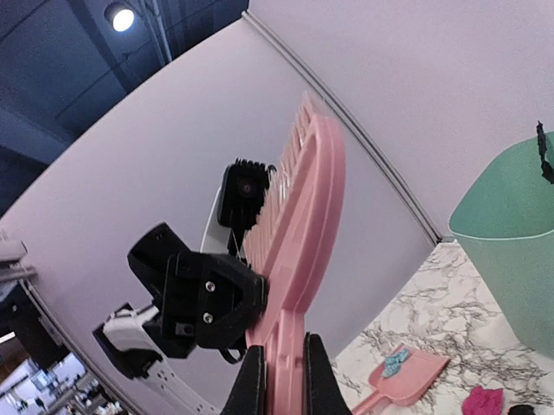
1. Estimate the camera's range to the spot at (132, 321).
Looks like 38.7 cm.
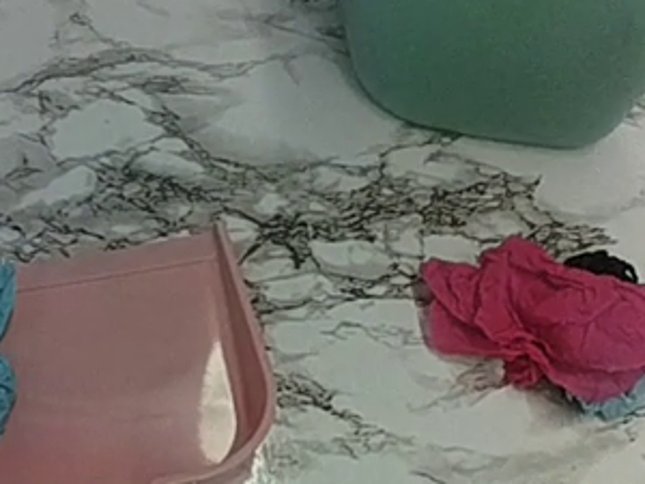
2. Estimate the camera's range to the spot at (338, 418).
Looks like 30.4 cm.
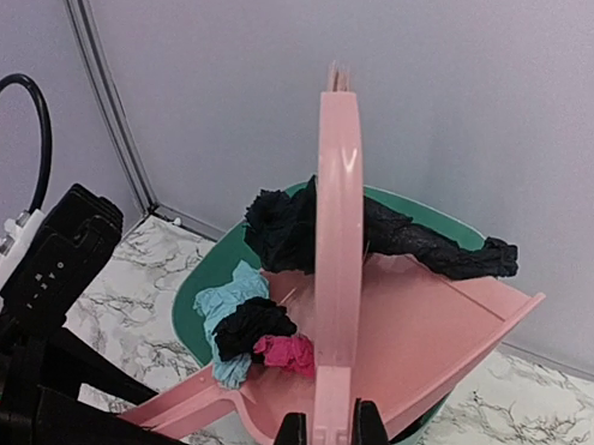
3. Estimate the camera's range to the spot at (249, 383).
Looks like 18.7 cm.
